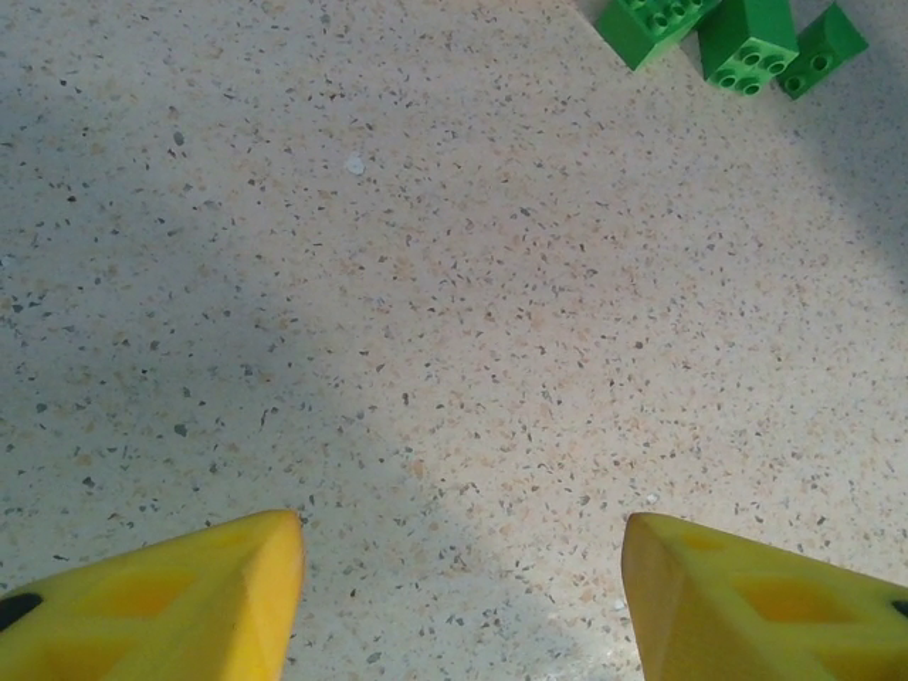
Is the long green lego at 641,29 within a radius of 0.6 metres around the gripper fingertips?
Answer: yes
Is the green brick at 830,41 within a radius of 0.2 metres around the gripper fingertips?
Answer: no
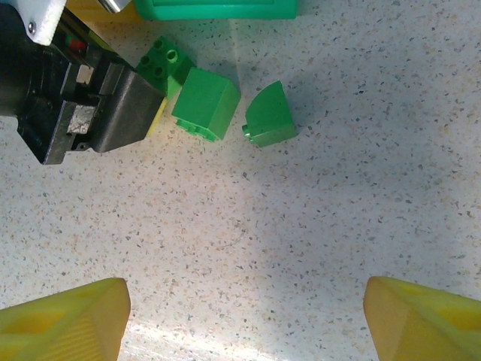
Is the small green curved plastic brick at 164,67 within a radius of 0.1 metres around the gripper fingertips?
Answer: no
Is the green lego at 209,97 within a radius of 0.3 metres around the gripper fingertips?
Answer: yes
